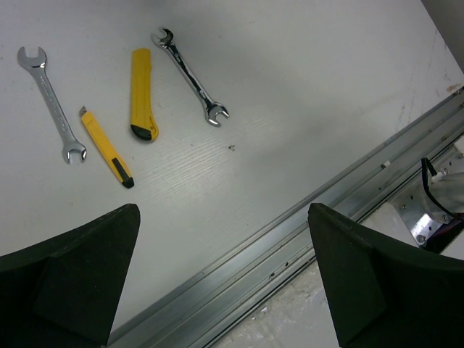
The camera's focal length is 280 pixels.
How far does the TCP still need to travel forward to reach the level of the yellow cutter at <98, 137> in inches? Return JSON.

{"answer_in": 6.4}

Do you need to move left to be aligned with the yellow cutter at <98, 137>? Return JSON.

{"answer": true}

